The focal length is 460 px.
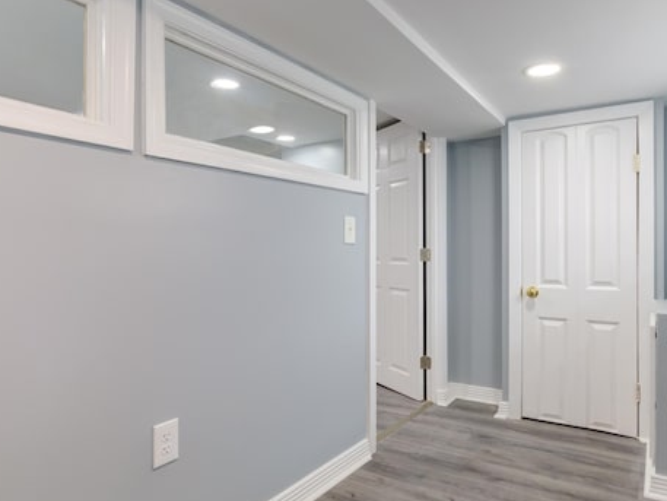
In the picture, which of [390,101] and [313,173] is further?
[390,101]

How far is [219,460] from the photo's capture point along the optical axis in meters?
1.78

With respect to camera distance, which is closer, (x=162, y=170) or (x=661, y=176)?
(x=162, y=170)

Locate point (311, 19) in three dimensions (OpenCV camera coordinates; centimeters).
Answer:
(-8, -86, 170)

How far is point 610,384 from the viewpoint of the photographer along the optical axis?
2714mm

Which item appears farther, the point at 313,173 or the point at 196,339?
the point at 313,173

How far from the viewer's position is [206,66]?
1816 mm

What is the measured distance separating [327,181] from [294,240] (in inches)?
14.7

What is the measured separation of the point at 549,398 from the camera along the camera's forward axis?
2.94 m

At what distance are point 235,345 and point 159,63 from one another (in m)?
1.04

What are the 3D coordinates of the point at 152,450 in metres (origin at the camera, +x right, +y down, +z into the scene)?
(-0.57, 0.64, 1.57)

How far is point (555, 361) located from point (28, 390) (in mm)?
2796

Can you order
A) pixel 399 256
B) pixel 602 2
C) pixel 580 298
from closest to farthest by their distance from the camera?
1. pixel 602 2
2. pixel 580 298
3. pixel 399 256

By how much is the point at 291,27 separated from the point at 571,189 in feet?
6.75

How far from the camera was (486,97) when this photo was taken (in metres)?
2.64

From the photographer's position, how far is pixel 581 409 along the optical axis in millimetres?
2816

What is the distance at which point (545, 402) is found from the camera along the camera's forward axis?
116 inches

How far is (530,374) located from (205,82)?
2643 millimetres

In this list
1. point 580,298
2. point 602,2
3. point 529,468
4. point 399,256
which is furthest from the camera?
point 399,256

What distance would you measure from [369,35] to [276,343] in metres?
1.33

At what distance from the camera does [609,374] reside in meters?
2.72

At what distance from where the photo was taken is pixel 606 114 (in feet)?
8.74

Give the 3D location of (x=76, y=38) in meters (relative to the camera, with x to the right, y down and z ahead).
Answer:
(-0.75, -0.63, 1.44)
